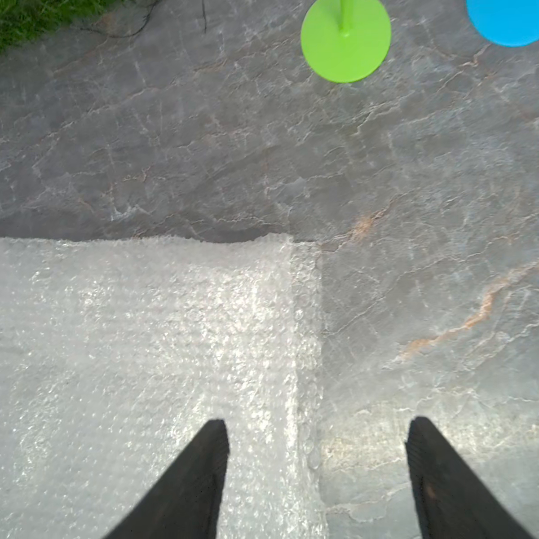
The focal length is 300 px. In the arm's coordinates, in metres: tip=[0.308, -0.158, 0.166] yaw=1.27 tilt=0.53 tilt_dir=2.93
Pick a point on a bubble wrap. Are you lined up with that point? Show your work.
Bubble wrap: pixel (62, 356)
Going straight down, the gripper lands at: (319, 345)
Error right in the image ≈ -0.212 m
Error up in the image ≈ -0.009 m
Image right, in the arm's axes = (cos(yaw), sin(yaw)) = (cos(1.27), sin(1.27)) = (0.296, 0.955)
Image up, in the arm's axes = (-sin(yaw), cos(yaw)) = (-0.955, 0.296)
Move = error right × image right + error up × image up = -0.212 × (0.296, 0.955) + (-0.009) × (-0.955, 0.296) = (-0.054, -0.205) m
Goal = tip + move = (0.308, -0.158) + (-0.054, -0.205) = (0.254, -0.363) m
Distance to move = √((-0.054)² + (-0.205)²) = 0.212 m
Lined up (within 0.02 m)? 0.212 ≥ 0.02, so no
